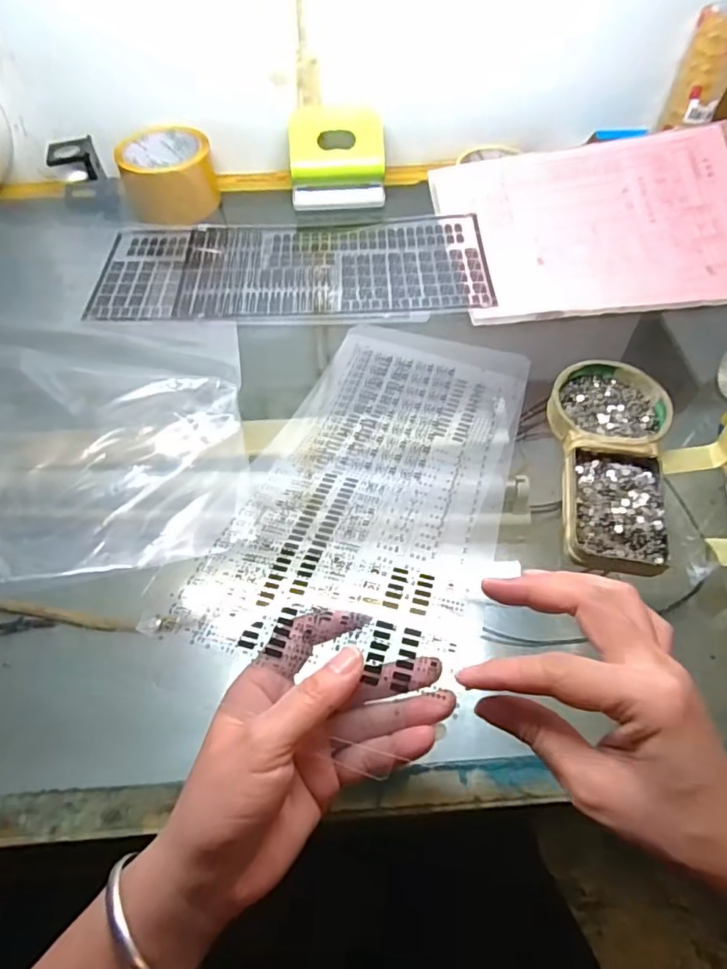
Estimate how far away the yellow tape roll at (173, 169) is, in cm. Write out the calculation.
Edge pixels: (119, 175), (216, 175)
Real size ≈ 10.1 cm
Apparent size = 216 - 119 = 97 px
Focal length ≈ 550 px
Distance from the camera = focal length × real size / apparent size = 550 × 10.1 / 97 = 57.3 cm
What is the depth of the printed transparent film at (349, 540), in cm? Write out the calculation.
Edge pixels: (410, 335), (299, 681)
Real size ≈ 24.7 cm
Apparent size = √((410 - 299)² + (681 - 335)²) = 363 px
Distance from the camera = focal length × real size / apparent size = 550 × 24.7 / 363 = 37.4 cm
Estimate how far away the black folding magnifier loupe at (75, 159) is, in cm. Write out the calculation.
Edge pixels: (45, 160), (100, 160)
Real size ≈ 5.8 cm
Apparent size = 100 - 45 = 55 px
Distance from the camera = focal length × real size / apparent size = 550 × 5.8 / 55 = 58.0 cm
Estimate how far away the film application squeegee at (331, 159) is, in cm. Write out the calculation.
Edge pixels: (337, 106), (337, 212)
Real size ≈ 10.9 cm
Apparent size = 212 - 106 = 106 px
Distance from the camera = focal length × real size / apparent size = 550 × 10.9 / 106 = 56.6 cm
